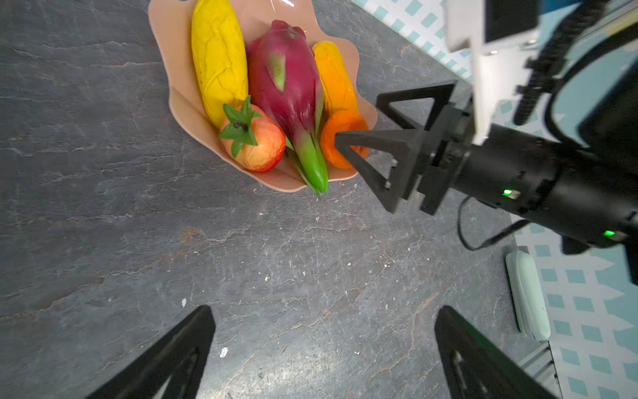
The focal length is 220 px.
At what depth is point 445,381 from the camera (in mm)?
360

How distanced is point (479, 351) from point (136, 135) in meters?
0.29

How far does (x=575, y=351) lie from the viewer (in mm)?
548

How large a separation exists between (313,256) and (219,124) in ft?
0.59

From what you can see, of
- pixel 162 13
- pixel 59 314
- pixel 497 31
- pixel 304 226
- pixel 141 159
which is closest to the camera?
pixel 497 31

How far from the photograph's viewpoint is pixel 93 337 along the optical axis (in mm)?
174

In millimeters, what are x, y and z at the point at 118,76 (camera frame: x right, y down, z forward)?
(-201, -107, 219)

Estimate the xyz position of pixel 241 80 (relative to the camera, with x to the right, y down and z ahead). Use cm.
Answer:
(-7.8, -10.1, 21.4)

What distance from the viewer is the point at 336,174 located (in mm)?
257

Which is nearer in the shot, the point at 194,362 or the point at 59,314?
the point at 194,362

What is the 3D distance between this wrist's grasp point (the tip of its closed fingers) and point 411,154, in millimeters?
112

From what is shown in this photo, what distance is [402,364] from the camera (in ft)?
1.06

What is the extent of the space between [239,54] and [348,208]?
0.22m

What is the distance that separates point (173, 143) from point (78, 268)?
12.4 cm

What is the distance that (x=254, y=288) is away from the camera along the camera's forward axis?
0.795 feet

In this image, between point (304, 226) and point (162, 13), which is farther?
point (304, 226)

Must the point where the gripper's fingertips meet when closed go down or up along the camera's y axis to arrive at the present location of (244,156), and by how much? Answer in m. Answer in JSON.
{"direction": "up", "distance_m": 0.080}

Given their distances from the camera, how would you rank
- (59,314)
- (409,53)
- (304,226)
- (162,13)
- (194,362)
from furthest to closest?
(409,53) > (304,226) > (162,13) > (59,314) > (194,362)

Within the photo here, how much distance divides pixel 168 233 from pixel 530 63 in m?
0.31

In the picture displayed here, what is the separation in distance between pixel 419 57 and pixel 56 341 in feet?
2.38

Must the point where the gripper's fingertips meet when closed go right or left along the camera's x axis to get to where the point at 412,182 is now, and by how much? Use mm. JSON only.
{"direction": "right", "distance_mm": 67}

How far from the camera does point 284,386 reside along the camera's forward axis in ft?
0.78

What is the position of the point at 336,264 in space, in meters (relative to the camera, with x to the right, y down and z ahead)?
(0.019, 0.090, 0.302)

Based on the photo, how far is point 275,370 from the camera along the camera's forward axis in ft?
0.77

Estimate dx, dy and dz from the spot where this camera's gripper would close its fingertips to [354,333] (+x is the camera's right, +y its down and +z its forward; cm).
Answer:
(4.3, 12.2, 19.9)

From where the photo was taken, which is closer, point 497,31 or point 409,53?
point 497,31

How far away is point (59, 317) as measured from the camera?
0.549ft
